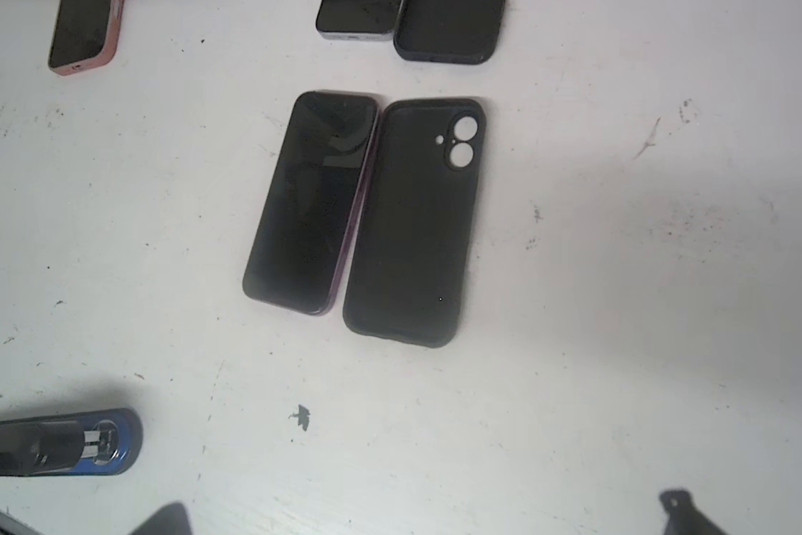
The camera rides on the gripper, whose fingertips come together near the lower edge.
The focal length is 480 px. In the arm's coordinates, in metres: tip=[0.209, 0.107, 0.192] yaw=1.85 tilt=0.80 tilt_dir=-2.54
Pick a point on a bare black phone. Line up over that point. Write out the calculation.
Bare black phone: pixel (309, 211)
Where the gripper would land: (522, 445)
Offset right in the picture ≈ -0.134 m
Offset up in the picture ≈ 0.140 m
Picture right, in the arm's axes = (cos(yaw), sin(yaw)) = (cos(1.85), sin(1.85)) = (-0.276, 0.961)
Picture up, in the arm's axes = (-sin(yaw), cos(yaw)) = (-0.961, -0.276)
Move = offset right × picture right + offset up × picture up = -0.134 × (-0.276, 0.961) + 0.140 × (-0.961, -0.276) = (-0.098, -0.167) m
Goal = tip + move = (0.209, 0.107) + (-0.098, -0.167) = (0.111, -0.060) m
Length of the move = √((-0.098)² + (-0.167)²) = 0.194 m
Lined up to begin with (within 0.02 m)? 0.194 ≥ 0.02, so no
